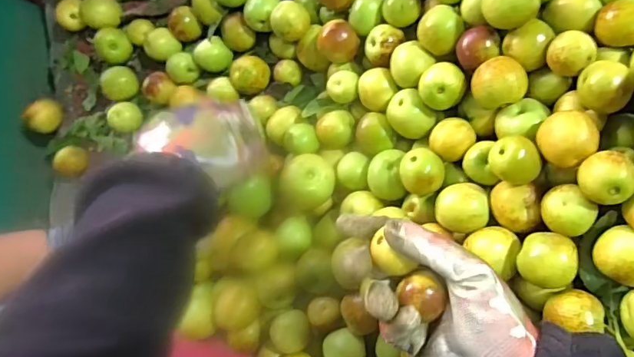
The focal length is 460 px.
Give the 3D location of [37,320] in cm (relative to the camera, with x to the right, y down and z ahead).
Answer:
(-14.4, 7.4, 26.5)

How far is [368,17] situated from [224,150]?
17.3 centimetres

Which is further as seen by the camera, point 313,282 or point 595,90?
point 313,282

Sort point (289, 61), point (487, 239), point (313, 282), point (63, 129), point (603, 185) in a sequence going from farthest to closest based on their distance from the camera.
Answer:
point (63, 129), point (289, 61), point (313, 282), point (487, 239), point (603, 185)

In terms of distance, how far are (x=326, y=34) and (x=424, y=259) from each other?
0.799ft

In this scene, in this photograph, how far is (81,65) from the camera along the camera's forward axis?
1.923 feet

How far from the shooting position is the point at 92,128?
0.577 m

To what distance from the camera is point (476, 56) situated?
0.344 metres

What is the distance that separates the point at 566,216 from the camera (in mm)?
291

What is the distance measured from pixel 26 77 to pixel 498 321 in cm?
64.9

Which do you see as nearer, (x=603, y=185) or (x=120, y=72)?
(x=603, y=185)

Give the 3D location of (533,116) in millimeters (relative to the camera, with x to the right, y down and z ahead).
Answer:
(158, -45, 320)

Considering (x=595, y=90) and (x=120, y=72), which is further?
(x=120, y=72)

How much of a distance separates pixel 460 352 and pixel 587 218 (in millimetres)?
121

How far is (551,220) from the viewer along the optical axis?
29.9cm

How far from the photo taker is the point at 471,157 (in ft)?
1.136

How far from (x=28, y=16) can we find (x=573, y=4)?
25.88 inches

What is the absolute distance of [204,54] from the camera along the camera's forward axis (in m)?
0.494

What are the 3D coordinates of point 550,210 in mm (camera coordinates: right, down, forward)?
(159, 22, 299)

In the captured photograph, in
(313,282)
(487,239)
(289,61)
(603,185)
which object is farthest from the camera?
(289,61)

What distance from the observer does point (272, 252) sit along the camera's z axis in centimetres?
41.9

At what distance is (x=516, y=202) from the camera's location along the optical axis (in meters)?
0.318

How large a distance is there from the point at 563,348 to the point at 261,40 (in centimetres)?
40.5
